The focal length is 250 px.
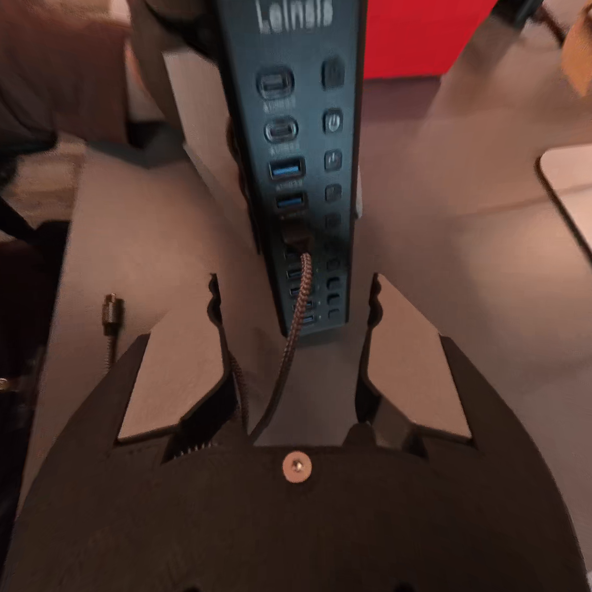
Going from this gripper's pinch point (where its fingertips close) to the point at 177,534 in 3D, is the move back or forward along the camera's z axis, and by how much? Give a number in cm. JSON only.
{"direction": "back", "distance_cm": 11.2}

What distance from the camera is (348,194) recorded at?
0.110 meters

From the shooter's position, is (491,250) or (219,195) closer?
(219,195)

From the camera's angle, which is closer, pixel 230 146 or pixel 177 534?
pixel 177 534

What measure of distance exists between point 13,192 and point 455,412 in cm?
162.4

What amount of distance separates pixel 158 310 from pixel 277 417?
117 mm

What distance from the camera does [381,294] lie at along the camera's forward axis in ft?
0.365

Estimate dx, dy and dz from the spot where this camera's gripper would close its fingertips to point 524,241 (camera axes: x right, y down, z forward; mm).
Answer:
(214, -37, 79)

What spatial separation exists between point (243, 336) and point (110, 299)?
9.9 centimetres

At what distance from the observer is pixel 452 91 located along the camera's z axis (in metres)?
0.293

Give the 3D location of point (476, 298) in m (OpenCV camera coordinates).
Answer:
(0.152, 0.002, 0.209)

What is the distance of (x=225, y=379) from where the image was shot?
7.2cm

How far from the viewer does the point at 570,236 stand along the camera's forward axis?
23.8cm

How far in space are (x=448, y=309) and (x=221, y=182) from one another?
0.194m

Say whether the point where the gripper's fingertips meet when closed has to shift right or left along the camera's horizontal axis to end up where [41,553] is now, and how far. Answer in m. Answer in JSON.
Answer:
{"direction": "left", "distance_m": 0.043}

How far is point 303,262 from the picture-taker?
0.377 feet

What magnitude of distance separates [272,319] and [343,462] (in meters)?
0.143

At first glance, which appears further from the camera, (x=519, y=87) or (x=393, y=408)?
(x=519, y=87)

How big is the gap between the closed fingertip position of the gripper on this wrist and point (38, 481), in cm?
12.6

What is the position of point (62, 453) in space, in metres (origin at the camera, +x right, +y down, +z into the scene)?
(-0.052, 0.035, 0.055)

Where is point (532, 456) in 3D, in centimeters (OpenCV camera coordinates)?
(5.3, 3.6, 5.5)

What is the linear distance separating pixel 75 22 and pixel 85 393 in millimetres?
272

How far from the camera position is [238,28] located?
0.069m

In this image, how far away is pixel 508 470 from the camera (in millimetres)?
53

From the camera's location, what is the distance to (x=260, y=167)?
94mm

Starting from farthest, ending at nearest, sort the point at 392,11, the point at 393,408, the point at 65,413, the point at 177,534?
the point at 392,11 > the point at 65,413 > the point at 393,408 > the point at 177,534

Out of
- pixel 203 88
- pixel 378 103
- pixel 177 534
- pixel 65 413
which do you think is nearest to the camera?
pixel 177 534
